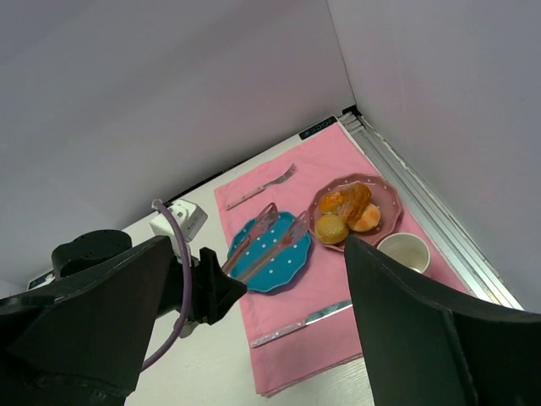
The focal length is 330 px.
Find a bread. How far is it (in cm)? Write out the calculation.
Pixel: (331, 232)
Edge pixels: (319, 219), (342, 241)
Size in pixels = √((342 − 319)² + (241 − 219)²) = 32 px
Physical size ≈ 6.5 cm
Depth = focal length × physical size ÷ size in pixels = 330 × 6.5 ÷ 32 = 67.0 cm
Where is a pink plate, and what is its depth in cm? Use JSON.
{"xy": [385, 198], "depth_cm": 68.8}
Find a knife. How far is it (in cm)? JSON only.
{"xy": [336, 308], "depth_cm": 61.0}
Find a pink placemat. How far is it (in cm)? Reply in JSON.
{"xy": [327, 156], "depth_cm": 83.3}
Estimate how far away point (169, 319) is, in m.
0.753
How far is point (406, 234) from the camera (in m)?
0.529
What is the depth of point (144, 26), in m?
0.667
